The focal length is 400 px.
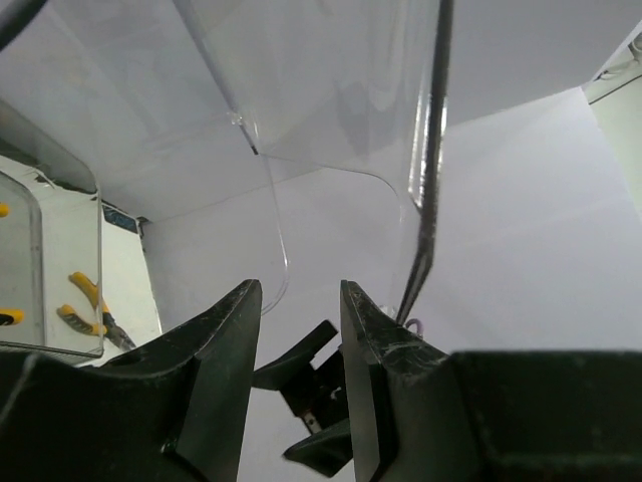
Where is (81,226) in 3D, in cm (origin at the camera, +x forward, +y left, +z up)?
(60.6, 35.9, 2.9)

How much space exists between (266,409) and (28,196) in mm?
577

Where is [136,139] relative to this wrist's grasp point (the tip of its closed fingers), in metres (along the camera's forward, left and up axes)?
(0.414, 0.249, 0.169)

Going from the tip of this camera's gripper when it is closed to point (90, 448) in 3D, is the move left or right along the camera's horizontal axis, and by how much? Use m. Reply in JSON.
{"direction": "left", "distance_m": 0.021}

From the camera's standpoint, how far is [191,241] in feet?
2.783

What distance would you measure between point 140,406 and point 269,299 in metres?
0.765

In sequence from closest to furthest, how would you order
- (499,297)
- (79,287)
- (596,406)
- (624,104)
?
1. (596,406)
2. (79,287)
3. (499,297)
4. (624,104)

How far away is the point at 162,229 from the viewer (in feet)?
2.823

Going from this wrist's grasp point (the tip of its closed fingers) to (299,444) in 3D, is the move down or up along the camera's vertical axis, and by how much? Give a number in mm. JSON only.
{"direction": "down", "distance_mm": 164}

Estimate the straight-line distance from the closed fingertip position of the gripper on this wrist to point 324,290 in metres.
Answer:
0.655

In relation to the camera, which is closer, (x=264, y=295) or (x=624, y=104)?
(x=264, y=295)

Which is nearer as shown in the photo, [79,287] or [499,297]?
[79,287]

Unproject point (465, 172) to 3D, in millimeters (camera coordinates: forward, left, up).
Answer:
(798, -310, 147)

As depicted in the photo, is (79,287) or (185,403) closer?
(185,403)

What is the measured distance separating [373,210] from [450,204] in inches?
6.08

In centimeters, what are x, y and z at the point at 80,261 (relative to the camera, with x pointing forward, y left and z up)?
(57.8, 34.4, -2.5)

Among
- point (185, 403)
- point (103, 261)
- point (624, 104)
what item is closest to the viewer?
point (185, 403)

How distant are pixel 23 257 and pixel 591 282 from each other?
2.859ft

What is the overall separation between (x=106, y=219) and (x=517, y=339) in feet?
2.558

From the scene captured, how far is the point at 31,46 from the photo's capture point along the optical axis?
25.9 centimetres

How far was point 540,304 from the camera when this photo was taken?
29.10 inches

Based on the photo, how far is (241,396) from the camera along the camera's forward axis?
113 millimetres

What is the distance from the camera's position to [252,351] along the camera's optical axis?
13.2cm

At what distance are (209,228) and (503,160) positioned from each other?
62.7 centimetres

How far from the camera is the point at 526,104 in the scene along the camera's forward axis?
31.87 inches

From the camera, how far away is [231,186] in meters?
0.799

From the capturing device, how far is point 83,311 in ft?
1.790
